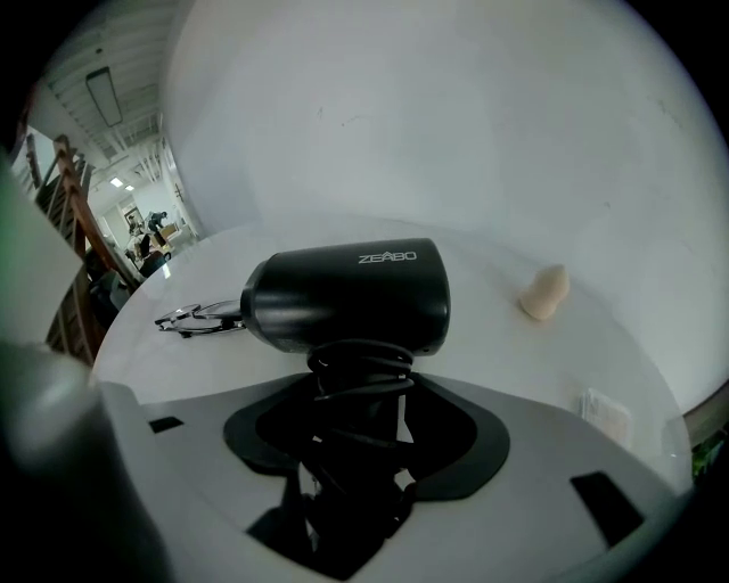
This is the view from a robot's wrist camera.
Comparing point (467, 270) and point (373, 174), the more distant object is point (373, 174).
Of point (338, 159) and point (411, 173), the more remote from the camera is point (338, 159).
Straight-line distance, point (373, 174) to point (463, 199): 6.7 in.
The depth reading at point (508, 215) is 8.7 in.
